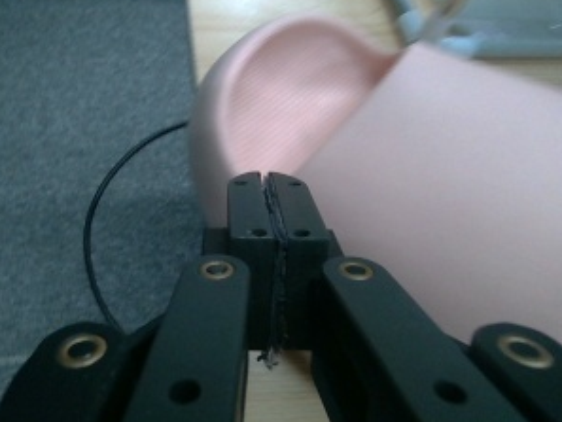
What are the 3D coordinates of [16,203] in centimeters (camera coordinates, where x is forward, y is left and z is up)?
(80.4, 55.5, 1.6)

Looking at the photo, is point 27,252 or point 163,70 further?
point 163,70

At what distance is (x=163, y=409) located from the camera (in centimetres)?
4.6

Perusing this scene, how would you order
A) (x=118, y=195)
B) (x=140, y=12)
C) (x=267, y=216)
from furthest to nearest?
1. (x=140, y=12)
2. (x=118, y=195)
3. (x=267, y=216)

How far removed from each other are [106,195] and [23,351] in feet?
1.125

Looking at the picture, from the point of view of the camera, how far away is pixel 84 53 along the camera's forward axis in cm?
100.6

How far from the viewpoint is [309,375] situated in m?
0.143

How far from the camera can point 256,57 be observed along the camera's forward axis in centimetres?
14.5

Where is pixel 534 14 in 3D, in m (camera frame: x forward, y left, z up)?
(0.264, -0.151, 0.119)

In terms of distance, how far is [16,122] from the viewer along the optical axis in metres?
0.881

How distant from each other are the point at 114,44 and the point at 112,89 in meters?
0.154

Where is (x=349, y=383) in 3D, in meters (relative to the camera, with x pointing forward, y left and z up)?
(0.068, -0.011, -0.028)

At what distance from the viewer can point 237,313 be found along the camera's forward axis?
0.210 feet

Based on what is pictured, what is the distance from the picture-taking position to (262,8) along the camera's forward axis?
0.220 m

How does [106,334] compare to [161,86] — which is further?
[161,86]

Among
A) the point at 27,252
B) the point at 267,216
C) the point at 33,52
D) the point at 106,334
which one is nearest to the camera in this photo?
the point at 106,334

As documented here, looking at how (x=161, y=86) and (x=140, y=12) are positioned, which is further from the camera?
(x=140, y=12)

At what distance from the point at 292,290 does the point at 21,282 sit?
84.1cm

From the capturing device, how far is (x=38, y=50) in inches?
38.55

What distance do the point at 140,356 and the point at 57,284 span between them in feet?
2.691

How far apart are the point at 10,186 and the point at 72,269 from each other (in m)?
0.237

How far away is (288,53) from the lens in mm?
154

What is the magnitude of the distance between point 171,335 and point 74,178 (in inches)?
36.04
